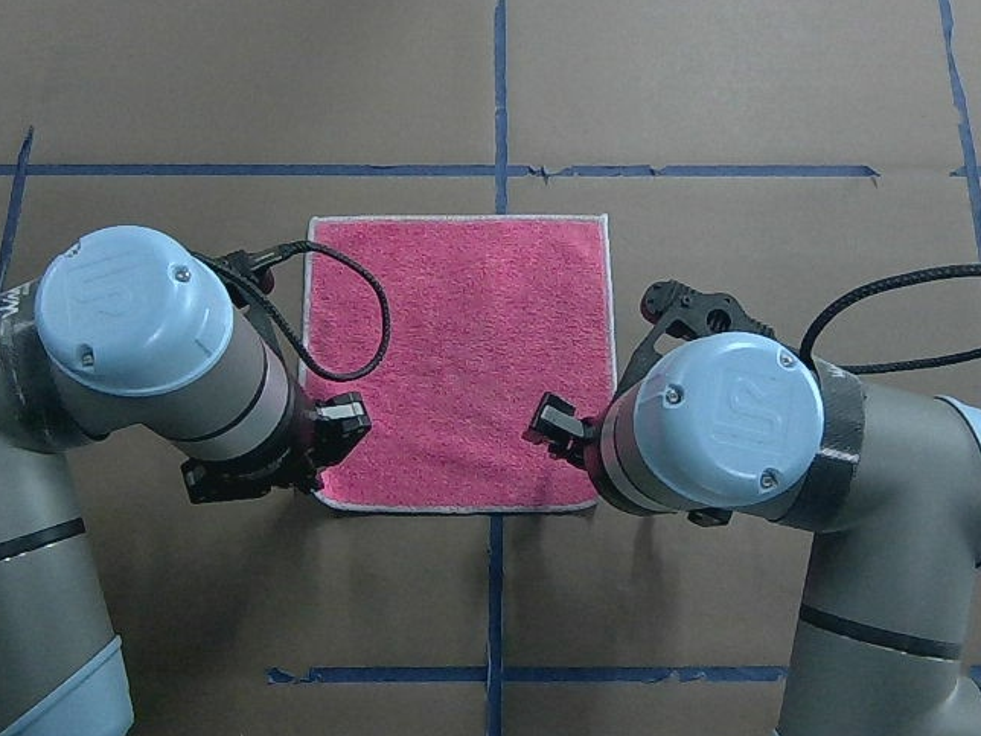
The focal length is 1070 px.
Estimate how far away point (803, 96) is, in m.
0.928
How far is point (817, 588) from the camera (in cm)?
50.7
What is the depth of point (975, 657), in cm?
76.2
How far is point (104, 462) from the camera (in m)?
0.806
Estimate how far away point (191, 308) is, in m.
0.476
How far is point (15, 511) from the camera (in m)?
0.489
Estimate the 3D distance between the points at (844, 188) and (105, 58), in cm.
64.7
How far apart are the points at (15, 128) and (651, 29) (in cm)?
55.2
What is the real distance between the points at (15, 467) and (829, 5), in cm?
77.3
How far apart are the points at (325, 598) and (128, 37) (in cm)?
51.9
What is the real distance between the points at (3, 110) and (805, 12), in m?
0.704
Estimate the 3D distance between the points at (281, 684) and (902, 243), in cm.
59.5
